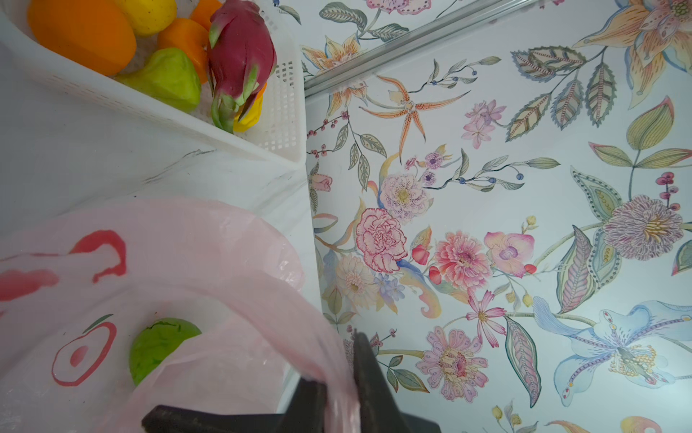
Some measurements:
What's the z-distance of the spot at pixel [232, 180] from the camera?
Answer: about 419 mm
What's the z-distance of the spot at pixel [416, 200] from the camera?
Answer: about 584 mm
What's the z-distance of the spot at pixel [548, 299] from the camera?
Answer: about 471 mm
